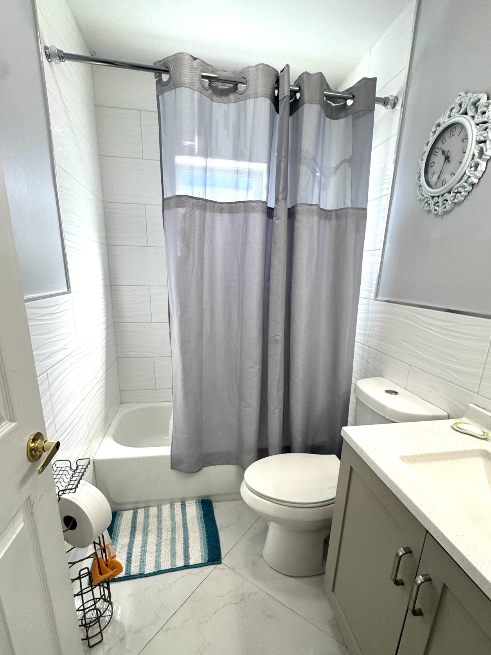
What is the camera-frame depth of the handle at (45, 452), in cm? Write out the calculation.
Edges: (59, 442), (37, 473)
Physical size across the line of sight ≈ 8.6 cm
Size in pixels = √((59 - 37)² + (473 - 442)²) = 38 px
Focal length ≈ 320 px
Depth = focal length × physical size / size in pixels = 320 × 8.6 / 38 = 72.4 cm
